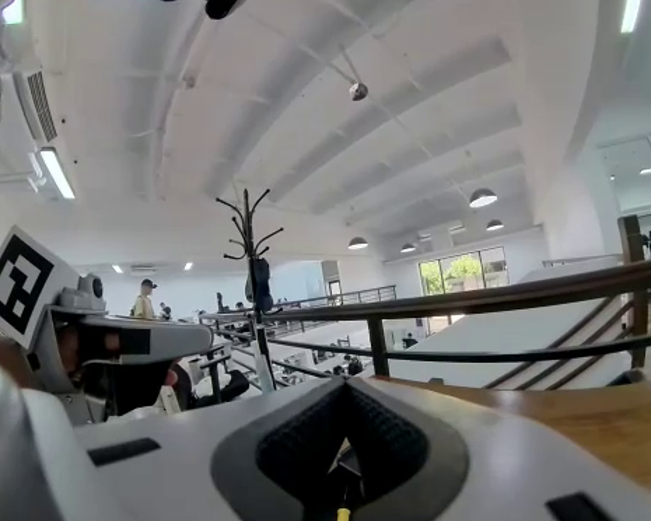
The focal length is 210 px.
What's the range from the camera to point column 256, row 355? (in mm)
It's 995 mm away.
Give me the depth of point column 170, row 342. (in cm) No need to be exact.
It's about 14 cm away.
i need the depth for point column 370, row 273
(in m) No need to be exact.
6.23 m from the camera.
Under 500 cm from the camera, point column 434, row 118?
Yes.
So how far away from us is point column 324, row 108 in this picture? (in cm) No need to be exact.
Point column 324, row 108 sits about 295 cm away.
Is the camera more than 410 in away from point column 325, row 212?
No.
